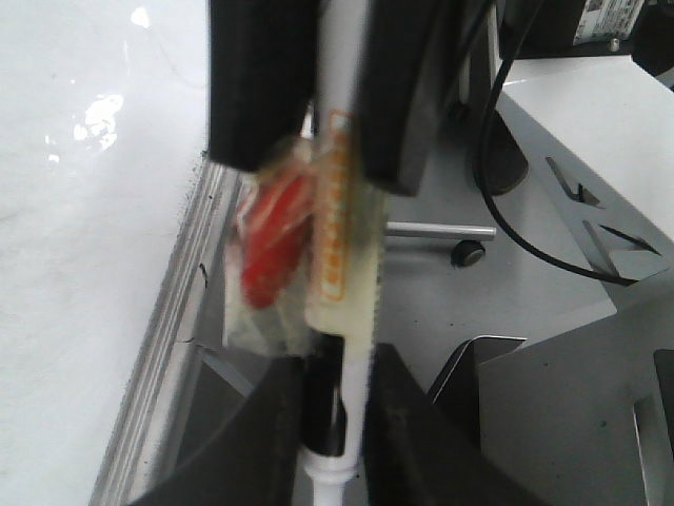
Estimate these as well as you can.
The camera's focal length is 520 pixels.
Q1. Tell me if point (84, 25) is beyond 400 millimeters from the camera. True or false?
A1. False

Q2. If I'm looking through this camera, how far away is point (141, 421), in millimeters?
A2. 196 millimeters

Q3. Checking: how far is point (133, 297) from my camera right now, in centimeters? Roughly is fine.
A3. 21 centimeters

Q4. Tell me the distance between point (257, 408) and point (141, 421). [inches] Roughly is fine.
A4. 5 inches

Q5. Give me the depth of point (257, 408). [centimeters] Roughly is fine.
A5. 8 centimeters

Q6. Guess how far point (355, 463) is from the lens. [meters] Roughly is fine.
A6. 0.10 meters

